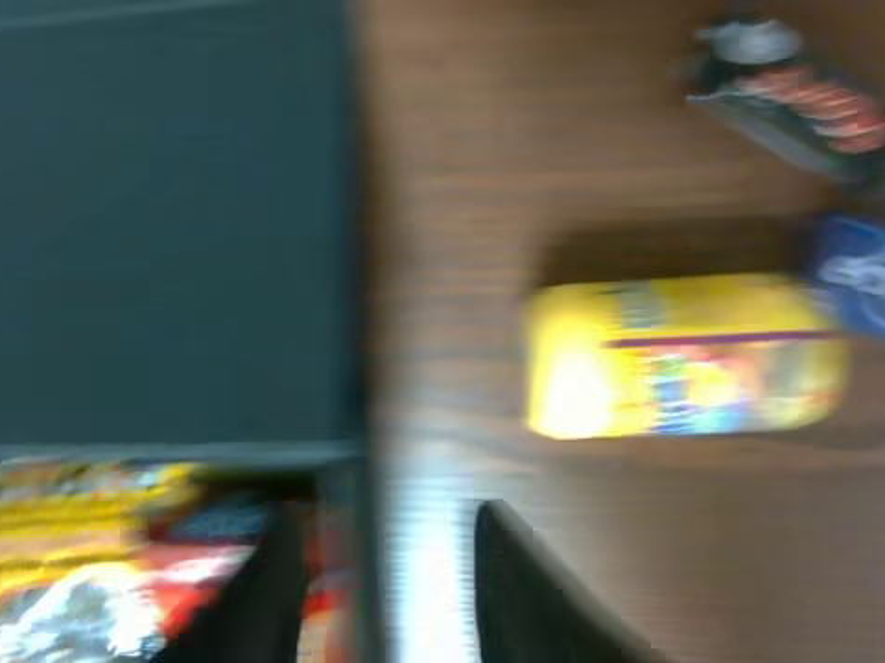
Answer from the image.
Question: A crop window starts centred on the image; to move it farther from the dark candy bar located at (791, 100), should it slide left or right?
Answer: left

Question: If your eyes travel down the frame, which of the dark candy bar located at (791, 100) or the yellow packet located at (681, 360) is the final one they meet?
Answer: the yellow packet

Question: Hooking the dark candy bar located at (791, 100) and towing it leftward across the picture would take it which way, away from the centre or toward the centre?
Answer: toward the centre

